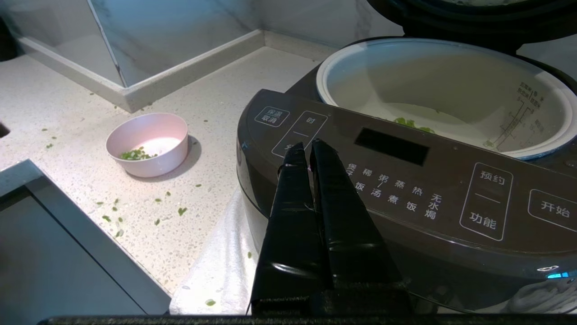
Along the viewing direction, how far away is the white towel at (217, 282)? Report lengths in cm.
approx. 31.3 cm
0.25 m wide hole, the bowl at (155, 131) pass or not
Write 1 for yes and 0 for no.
1
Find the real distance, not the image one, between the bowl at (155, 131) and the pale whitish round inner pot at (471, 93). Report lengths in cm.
approx. 47.8 cm
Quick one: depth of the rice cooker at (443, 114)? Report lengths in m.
approx. 0.405 m
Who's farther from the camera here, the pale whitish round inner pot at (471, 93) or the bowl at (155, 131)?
the bowl
